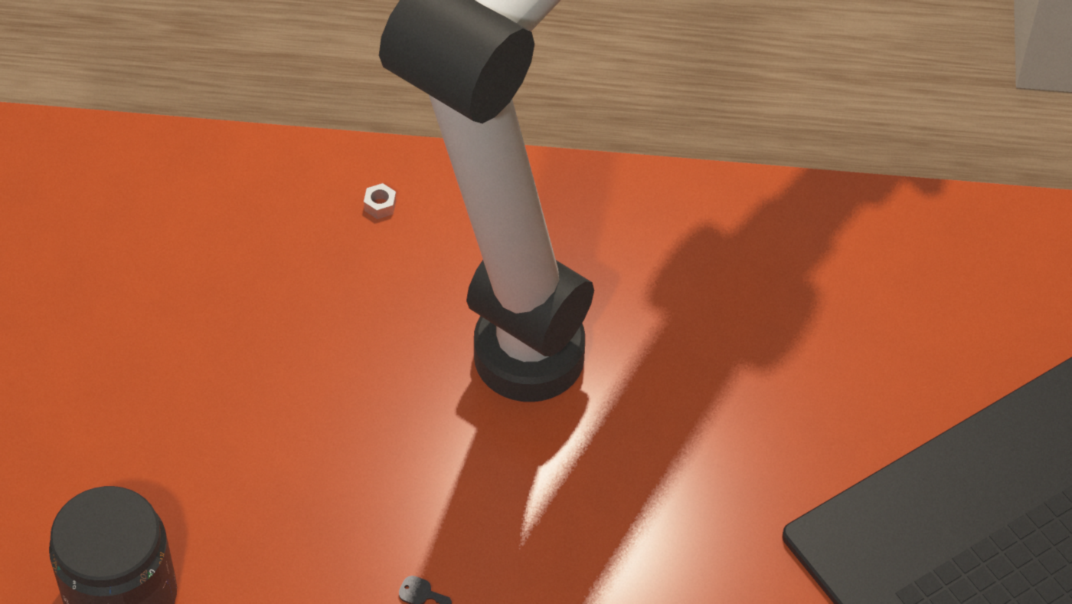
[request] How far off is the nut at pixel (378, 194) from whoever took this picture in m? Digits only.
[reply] 2.18
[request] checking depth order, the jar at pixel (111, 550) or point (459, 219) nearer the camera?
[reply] jar at pixel (111, 550)
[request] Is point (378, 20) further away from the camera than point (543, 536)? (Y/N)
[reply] Y
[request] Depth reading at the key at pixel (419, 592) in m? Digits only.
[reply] 1.95
